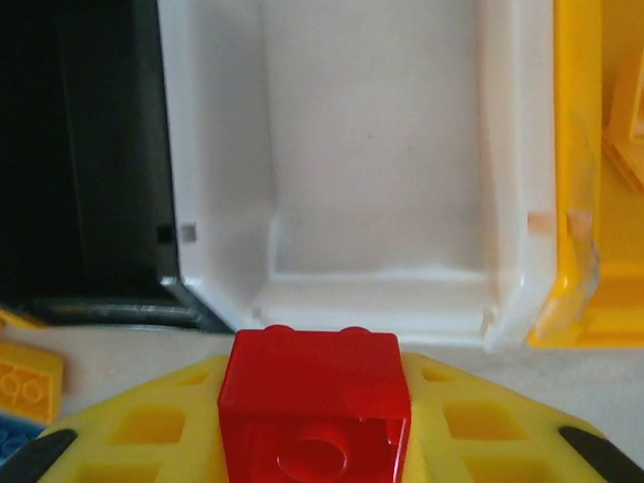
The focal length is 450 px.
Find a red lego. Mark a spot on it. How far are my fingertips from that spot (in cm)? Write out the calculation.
Where the fingertips would meet: at (313, 380), depth: about 9.3 cm
Red lego: at (315, 403), depth: about 6.8 cm
Ahead = object depth - fingertip depth = 6.8 - 9.3 = -2.5 cm
Right of the fingertips: about 0.0 cm
Down from the fingertips: about -0.6 cm
Distance = sqrt(ahead^2 + right^2 + down^2) = sqrt((-2.5)^2 + 0.0^2 + (-0.6)^2) = 2.6 cm
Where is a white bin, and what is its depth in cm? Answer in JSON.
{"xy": [360, 84], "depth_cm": 21.0}
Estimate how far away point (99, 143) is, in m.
0.248
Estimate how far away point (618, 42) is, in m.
0.180
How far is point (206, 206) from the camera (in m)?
0.154
